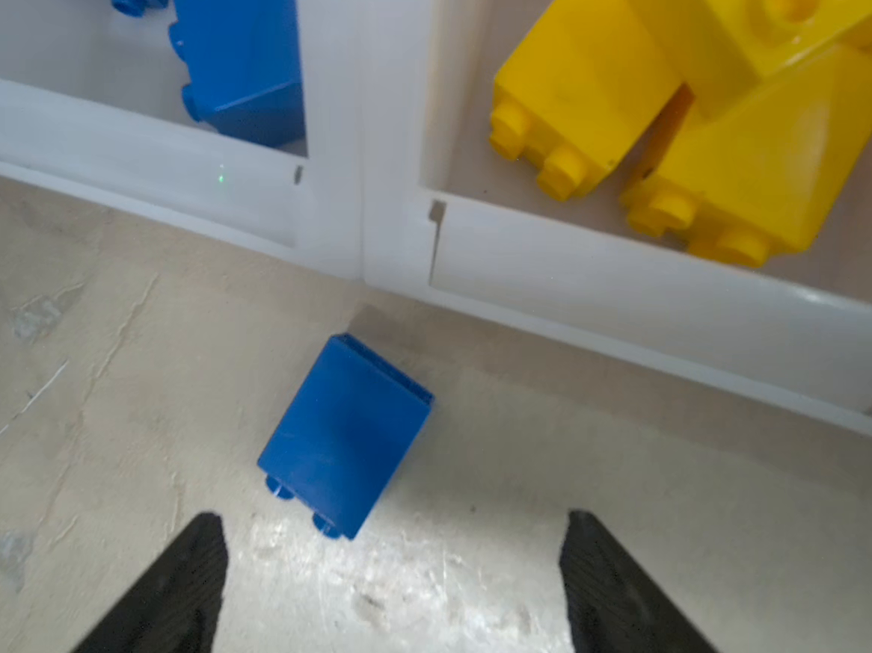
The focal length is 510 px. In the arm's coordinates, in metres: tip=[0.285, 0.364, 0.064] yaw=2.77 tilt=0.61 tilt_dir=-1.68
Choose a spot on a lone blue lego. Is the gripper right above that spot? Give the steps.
Lone blue lego: at (345, 433)
Where the gripper would land: (419, 473)
Offset right in the picture ≈ -0.018 m
Offset up in the picture ≈ 0.012 m
Picture right, in the arm's axes = (cos(yaw), sin(yaw)) = (cos(2.77), sin(2.77)) = (-0.932, 0.363)
Picture up, in the arm's axes = (-sin(yaw), cos(yaw)) = (-0.363, -0.932)
Move = offset right × picture right + offset up × picture up = -0.018 × (-0.932, 0.363) + 0.012 × (-0.363, -0.932) = (0.012, -0.018) m
Target = tip + move = (0.285, 0.364) + (0.012, -0.018) = (0.297, 0.346) m
Distance to move = √(0.012² + (-0.018)²) = 0.022 m
Lined up (within 0.02 m)? 0.022 ≥ 0.02, so no
